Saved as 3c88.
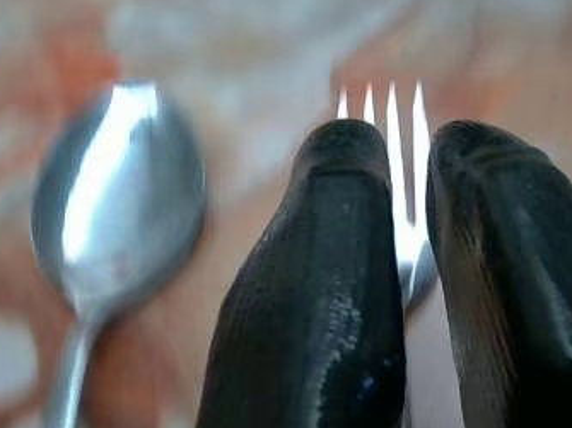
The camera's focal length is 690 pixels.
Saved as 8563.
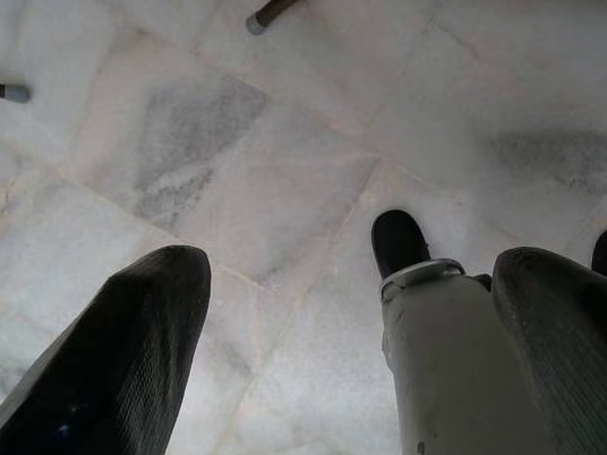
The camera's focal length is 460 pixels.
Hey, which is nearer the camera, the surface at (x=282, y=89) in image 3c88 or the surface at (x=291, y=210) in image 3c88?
The surface at (x=291, y=210) in image 3c88
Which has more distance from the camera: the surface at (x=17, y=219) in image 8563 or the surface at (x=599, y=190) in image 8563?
The surface at (x=17, y=219) in image 8563
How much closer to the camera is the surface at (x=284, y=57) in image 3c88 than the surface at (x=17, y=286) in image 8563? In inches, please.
21 inches
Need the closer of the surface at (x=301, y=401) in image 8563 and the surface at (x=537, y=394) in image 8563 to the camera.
The surface at (x=537, y=394) in image 8563
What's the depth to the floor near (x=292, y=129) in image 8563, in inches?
Approx. 26 inches
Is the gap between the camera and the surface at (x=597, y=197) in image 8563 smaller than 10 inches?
No
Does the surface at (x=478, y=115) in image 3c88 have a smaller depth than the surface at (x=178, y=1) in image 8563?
Yes
